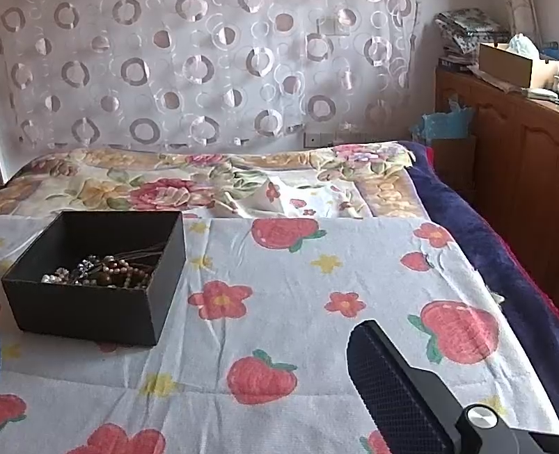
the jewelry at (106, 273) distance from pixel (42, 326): 71mm
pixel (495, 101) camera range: 1615mm
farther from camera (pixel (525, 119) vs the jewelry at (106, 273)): pixel (525, 119)
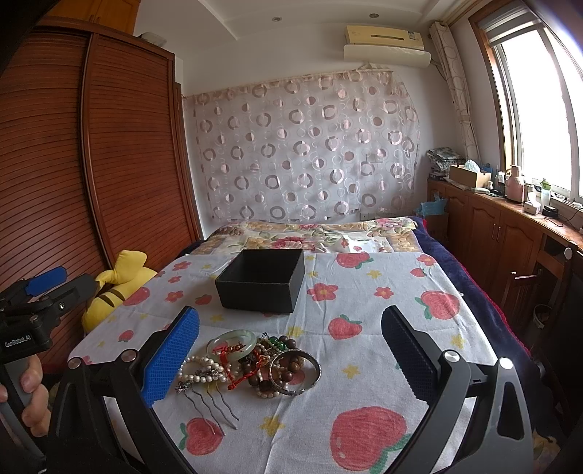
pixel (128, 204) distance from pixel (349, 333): 1080mm
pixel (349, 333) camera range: 288mm
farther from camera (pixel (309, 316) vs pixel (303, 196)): pixel (303, 196)
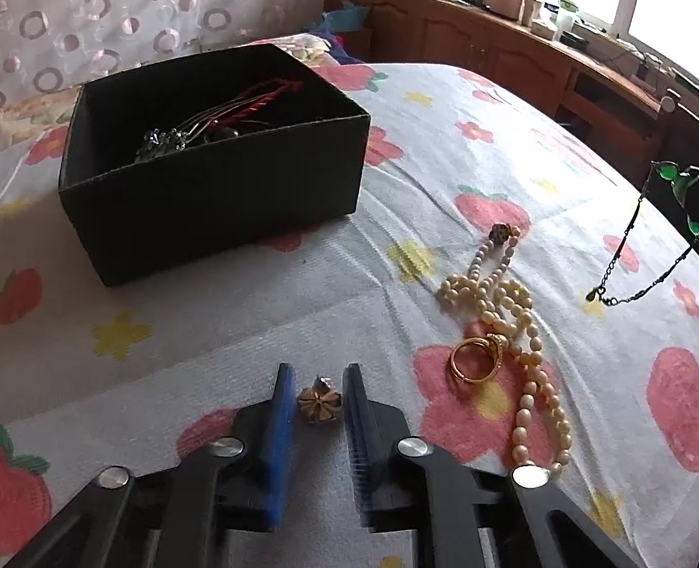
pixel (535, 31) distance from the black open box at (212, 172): 1486mm
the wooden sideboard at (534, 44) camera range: 1001mm
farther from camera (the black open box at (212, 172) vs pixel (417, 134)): pixel (417, 134)
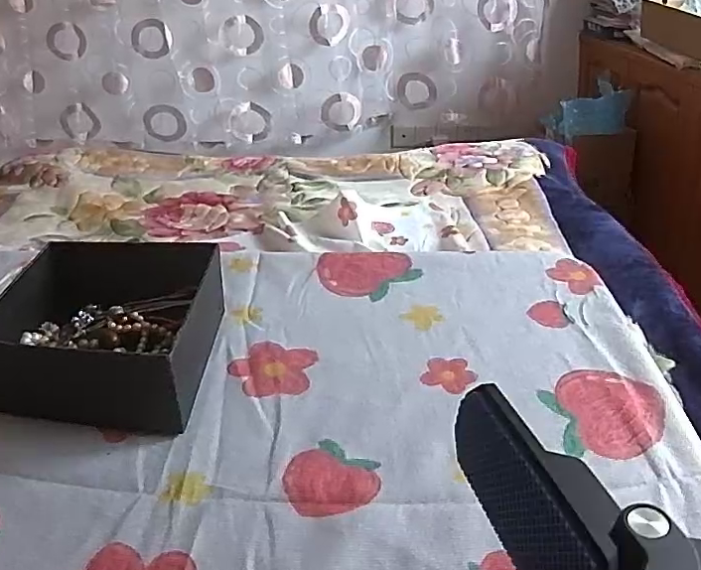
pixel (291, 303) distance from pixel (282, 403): 109mm
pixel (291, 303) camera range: 442mm
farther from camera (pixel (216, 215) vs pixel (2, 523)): pixel (216, 215)
